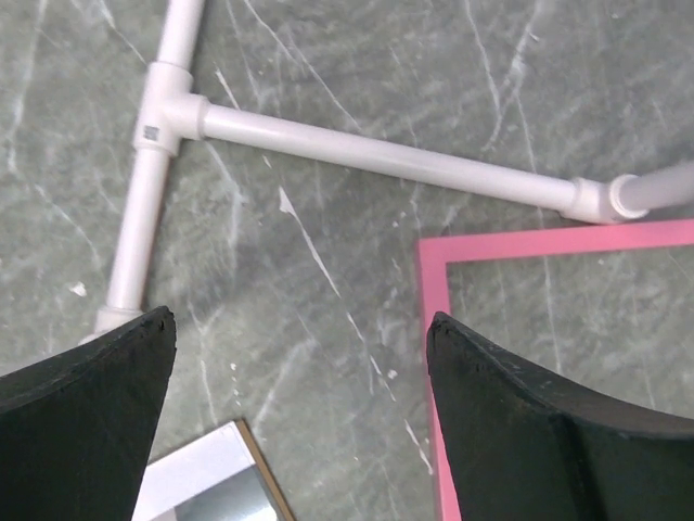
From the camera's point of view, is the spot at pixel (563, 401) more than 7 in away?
No
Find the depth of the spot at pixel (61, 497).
Approximately 0.080 m
